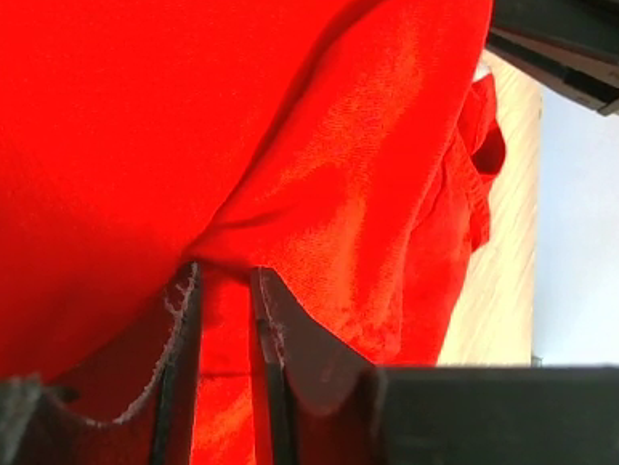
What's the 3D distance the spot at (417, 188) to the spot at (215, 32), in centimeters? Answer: 11.0 centimeters
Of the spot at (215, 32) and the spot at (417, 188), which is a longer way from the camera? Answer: The spot at (417, 188)
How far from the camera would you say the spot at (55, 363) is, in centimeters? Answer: 11.6 centimeters
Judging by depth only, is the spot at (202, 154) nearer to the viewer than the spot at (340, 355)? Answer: No
